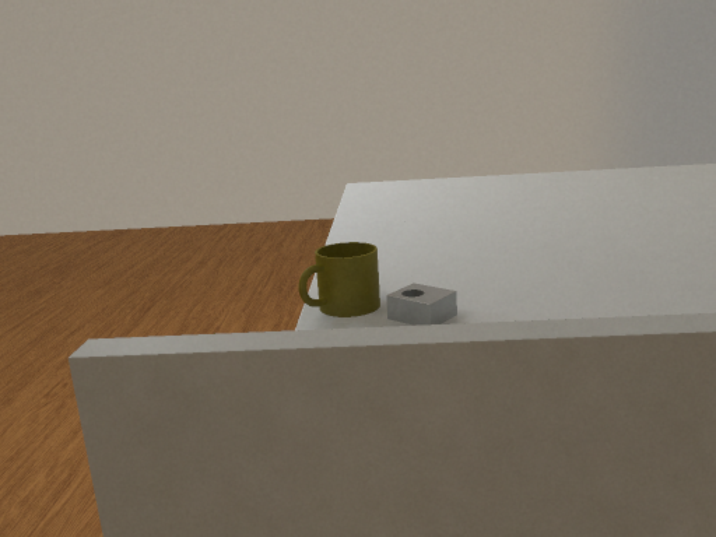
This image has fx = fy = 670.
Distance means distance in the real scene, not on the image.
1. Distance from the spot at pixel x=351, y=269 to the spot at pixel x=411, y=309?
about 3.6 in
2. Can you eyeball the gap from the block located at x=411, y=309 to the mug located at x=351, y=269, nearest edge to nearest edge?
about 1.2 in
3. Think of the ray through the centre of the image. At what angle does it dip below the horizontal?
about 16 deg
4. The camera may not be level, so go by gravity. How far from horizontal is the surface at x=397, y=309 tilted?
about 90 deg
